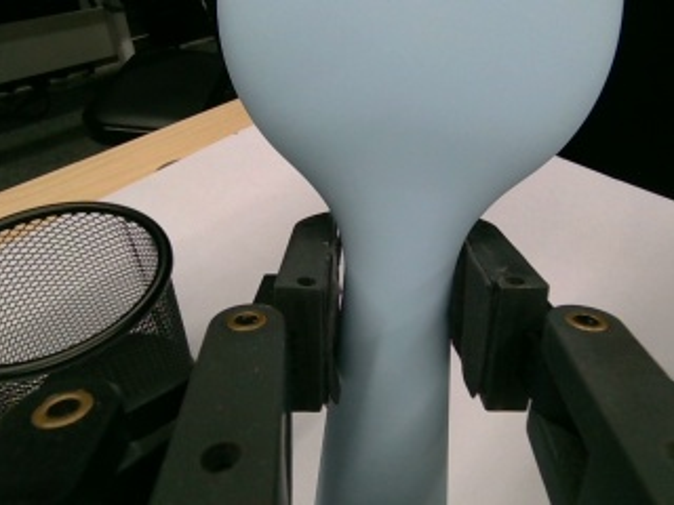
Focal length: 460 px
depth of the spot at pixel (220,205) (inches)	14
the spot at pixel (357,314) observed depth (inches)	4
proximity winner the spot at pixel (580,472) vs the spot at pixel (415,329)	spot at pixel (580,472)
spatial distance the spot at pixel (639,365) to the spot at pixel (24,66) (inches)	69
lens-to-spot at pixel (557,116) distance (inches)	3
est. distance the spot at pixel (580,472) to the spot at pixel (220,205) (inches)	13
